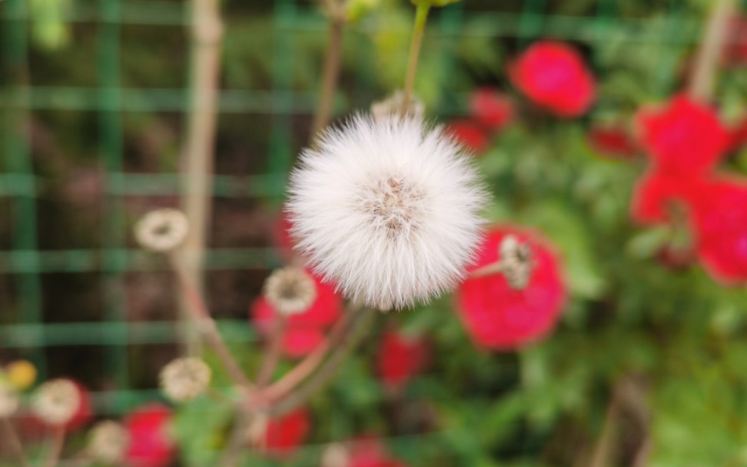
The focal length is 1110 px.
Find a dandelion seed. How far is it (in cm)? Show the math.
Pixel: (387, 210)
Opposite edges: (301, 155), (469, 262)
Size in the image = sqrt((469 - 301)**2 + (262 - 155)**2) = 199 px
Real size ~ 3.2 cm
Depth = focal length * real size / size in the image = 1110 * 3.2 / 199 = 17.8 cm
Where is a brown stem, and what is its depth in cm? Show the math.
Pixel: (209, 325)
Opposite edges: (169, 255), (249, 393)
Size in the image = sqrt((249 - 169)**2 + (393 - 255)**2) = 160 px
Real size ~ 3.5 cm
Depth = focal length * real size / size in the image = 1110 * 3.5 / 160 = 24.3 cm
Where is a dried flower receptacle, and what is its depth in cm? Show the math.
Pixel: (185, 378)
Opposite edges: (161, 388), (210, 369)
Size in the image = sqrt((210 - 161)**2 + (388 - 369)**2) = 53 px
Real size ~ 1.1 cm
Depth = focal length * real size / size in the image = 1110 * 1.1 / 53 = 23.0 cm
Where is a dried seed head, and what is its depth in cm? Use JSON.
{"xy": [516, 262], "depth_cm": 19.7}
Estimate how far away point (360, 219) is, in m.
0.178
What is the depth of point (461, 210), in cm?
18.0
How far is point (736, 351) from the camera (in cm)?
36.2
